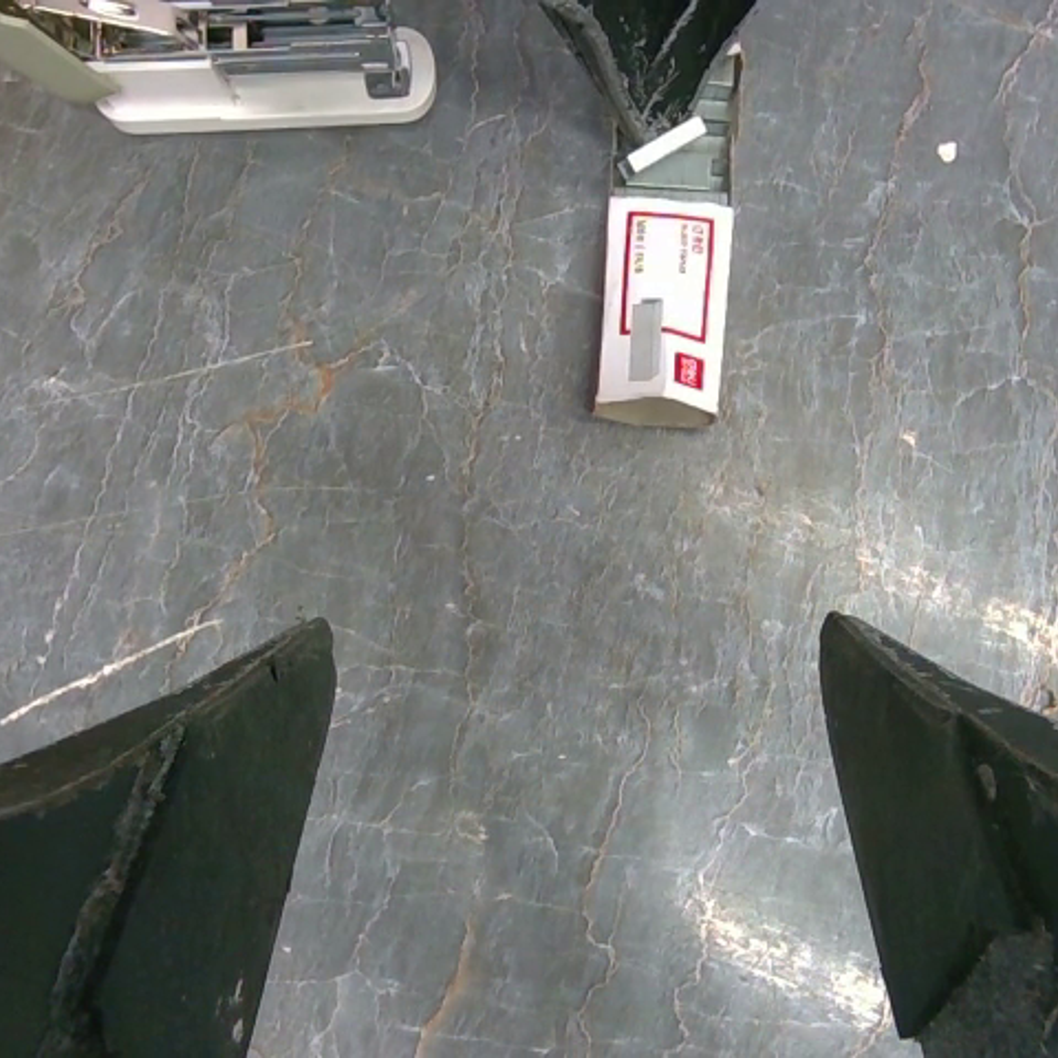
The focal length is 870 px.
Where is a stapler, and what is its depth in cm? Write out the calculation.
Location: (159, 65)
Opposite edges: (12, 67), (435, 67)
Span in pixels = 435 - 12 = 423 px
Physical span ≈ 11.9 cm
Depth = focal length * physical span / span in pixels = 870 * 11.9 / 423 = 24.5 cm
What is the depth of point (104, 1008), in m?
0.079
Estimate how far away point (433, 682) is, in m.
0.257
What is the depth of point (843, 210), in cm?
27.9
